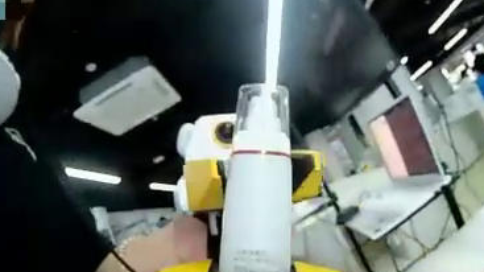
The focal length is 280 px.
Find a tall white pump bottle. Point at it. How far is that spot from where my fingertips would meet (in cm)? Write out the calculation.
Where the fingertips would meet: pixel (278, 248), depth ≈ 12.8 cm
Tall white pump bottle: pixel (255, 267), depth ≈ 9.4 cm
Ahead = object depth - fingertip depth = 9.4 - 12.8 = -3.4 cm
Right of the fingertips ≈ -1.1 cm
Down from the fingertips ≈ -0.7 cm
Total distance = √(ahead² + right² + down²) = √((-3.4)² + (-1.1)² + (-0.7)²) = 3.6 cm
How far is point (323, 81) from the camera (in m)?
0.974
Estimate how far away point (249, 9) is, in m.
2.820
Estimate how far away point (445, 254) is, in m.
0.483
